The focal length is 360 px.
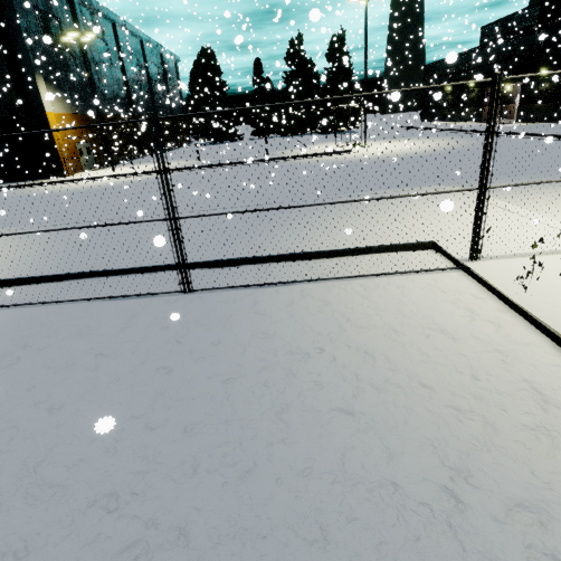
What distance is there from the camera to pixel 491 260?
6465 millimetres

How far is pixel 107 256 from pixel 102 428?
640 centimetres

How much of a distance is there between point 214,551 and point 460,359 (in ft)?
10.8

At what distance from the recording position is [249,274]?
7182 mm

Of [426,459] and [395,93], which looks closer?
[426,459]

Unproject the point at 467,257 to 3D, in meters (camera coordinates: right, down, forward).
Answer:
(3.37, -0.42, 6.68)

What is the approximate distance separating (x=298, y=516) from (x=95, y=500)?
1724 mm

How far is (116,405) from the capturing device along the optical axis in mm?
4018

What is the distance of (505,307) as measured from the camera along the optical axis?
209 inches

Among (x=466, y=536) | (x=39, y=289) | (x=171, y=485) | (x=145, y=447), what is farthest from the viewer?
(x=39, y=289)

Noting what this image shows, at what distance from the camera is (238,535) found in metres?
2.69

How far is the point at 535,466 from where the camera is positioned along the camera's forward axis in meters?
3.07

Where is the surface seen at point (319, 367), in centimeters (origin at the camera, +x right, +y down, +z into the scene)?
(45, 104, 439)

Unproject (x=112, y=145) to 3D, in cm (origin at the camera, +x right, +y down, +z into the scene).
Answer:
(-1831, -1463, 3745)

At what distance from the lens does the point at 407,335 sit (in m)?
4.84

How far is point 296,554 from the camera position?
8.39 ft

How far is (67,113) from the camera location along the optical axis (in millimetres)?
30275

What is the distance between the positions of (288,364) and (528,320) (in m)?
3.25

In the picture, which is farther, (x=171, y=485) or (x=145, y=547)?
(x=171, y=485)

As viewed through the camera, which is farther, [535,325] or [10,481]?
[535,325]

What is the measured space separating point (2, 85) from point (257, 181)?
2158cm

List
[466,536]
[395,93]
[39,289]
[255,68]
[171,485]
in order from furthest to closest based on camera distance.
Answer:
[255,68] > [39,289] > [395,93] > [171,485] > [466,536]

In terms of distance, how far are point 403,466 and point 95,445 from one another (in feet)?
9.59
